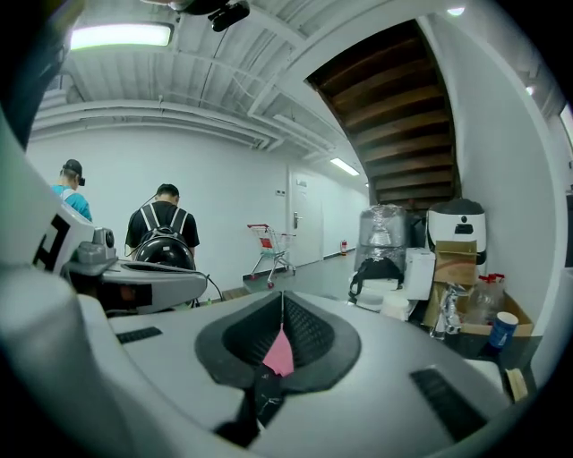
[request] Which is closer to where the photo was taken from, the surface at 282,160 or the surface at 345,246?
[reply] The surface at 282,160.
[request] What's the as-the-crow-flies distance from the surface at 337,239 to the surface at 399,258?
[reply] 2.63 metres.
[request] How far from the camera would you say the surface at 399,258 is?
[reply] 1.04 metres.
[request] Where along the depth axis is the surface at 306,264, counting from the camera?
[reply] 2.89 metres.
[request] What's the camera depth reading for the surface at 337,239?
[reply] 3.64 metres.
